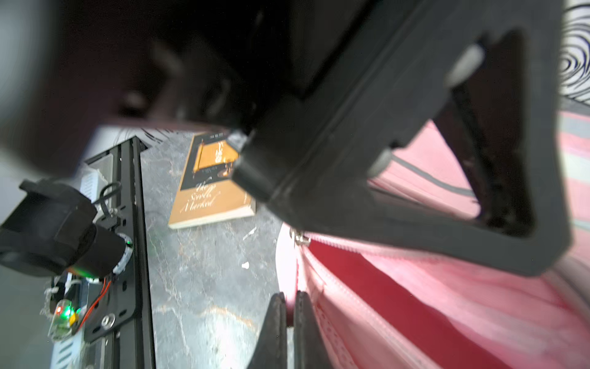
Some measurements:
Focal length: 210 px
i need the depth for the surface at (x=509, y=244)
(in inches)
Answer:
2.2 inches
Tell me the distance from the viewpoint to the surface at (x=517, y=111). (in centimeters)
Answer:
4.7 centimeters
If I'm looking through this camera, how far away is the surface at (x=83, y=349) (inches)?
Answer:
10.5 inches
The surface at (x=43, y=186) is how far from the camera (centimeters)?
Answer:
22.8 centimeters
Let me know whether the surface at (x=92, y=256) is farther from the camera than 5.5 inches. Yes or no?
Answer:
yes
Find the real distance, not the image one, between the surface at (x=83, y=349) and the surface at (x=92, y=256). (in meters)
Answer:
0.110 meters
